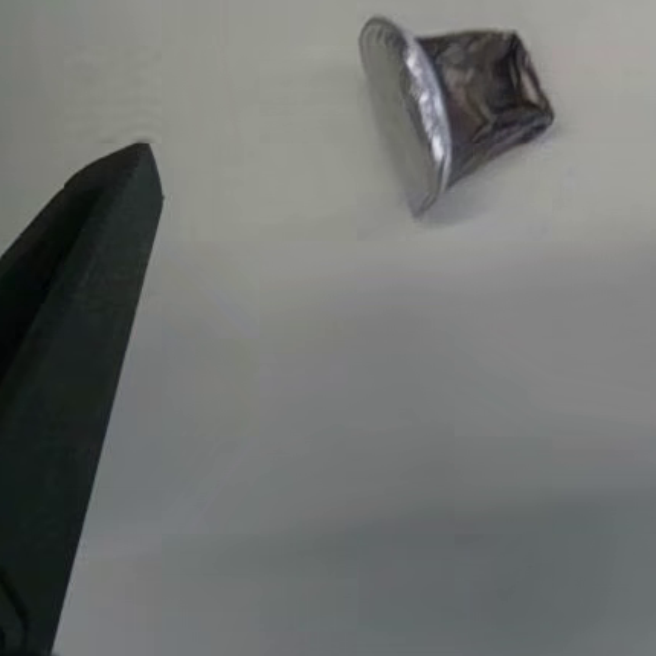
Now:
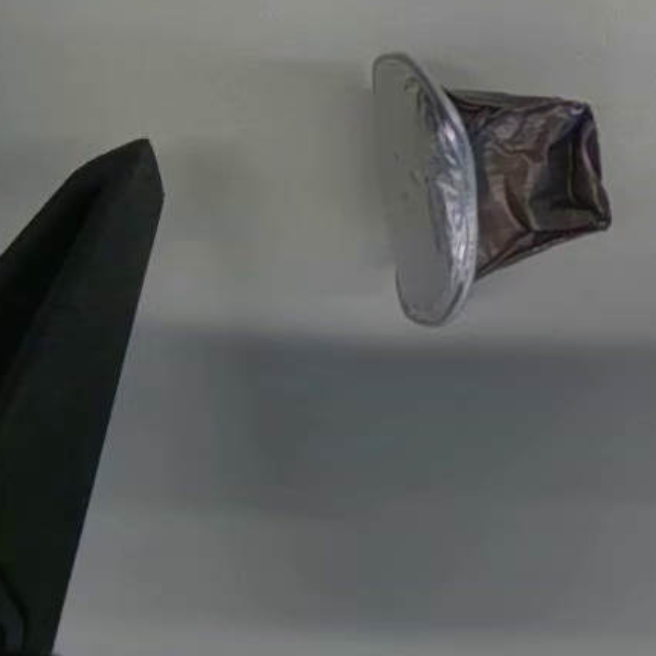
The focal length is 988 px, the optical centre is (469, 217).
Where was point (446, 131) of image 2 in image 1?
[411, 59]
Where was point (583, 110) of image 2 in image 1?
[512, 36]
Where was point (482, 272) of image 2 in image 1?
[460, 165]
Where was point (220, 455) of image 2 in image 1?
[303, 394]
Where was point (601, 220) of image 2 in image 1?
[546, 114]
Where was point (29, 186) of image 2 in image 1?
hidden
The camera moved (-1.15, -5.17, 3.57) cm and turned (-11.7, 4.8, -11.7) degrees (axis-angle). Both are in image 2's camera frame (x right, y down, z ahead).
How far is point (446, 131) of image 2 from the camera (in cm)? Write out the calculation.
Match in image 1: (411, 59)
Lens distortion: small
With the camera's turn undone = (411, 59) rotated by (11.7, -4.8, 11.7) degrees = (379, -177)
Disparity in y = -177 - 131 = -308 px
Pixels from centre = -177 - 217 = -394 px
Depth = (focal length × move down - pixels from centre × move ahead) / disparity = (988 × (-5.17) - (-394) × 3.57) / (-308) = (-5107.96 - (-1406.58)) / (-308) = -3701.38 / (-308) = 12.0 cm
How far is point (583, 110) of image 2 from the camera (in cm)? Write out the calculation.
Match in image 1: (512, 36)
Lens distortion: small
With the camera's turn undone = (512, 36) rotated by (11.7, -4.8, 11.7) degrees = (489, -177)
Disparity in y = -177 - 110 = -287 px
Pixels from centre = -177 - 217 = -394 px
Depth = (focal length × move down - pixels from centre × move ahead) / disparity = (988 × (-5.17) - (-394) × 3.57) / (-287) = (-5107.96 - (-1406.58)) / (-287) = -3701.38 / (-287) = 12.9 cm
